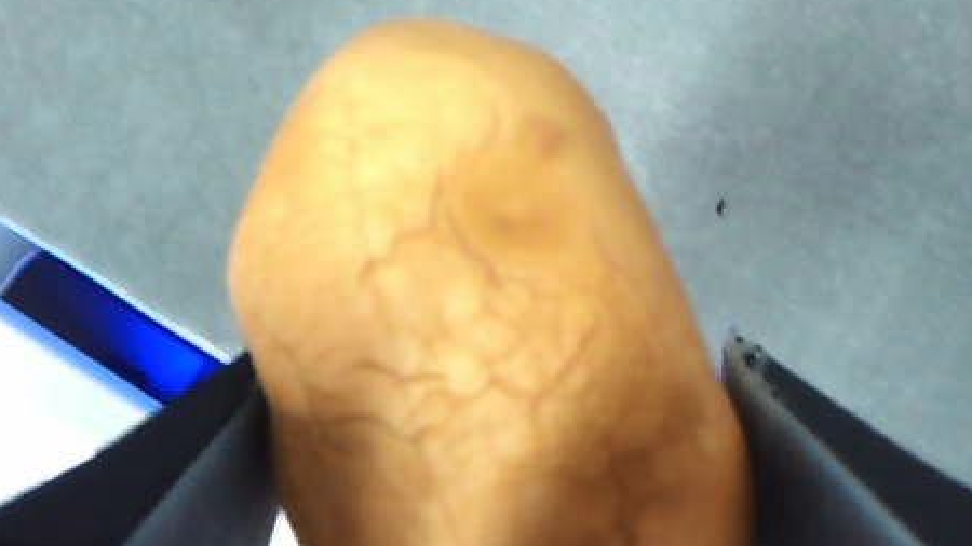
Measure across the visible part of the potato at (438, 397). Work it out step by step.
Real size: about 4.7 cm
Edge pixels: (278, 464), (684, 295)
Size in the image = sqrt((684 - 278)^2 + (464 - 295)^2) = 440 px
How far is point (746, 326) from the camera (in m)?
0.337
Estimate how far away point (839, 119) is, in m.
0.348
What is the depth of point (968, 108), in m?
0.351
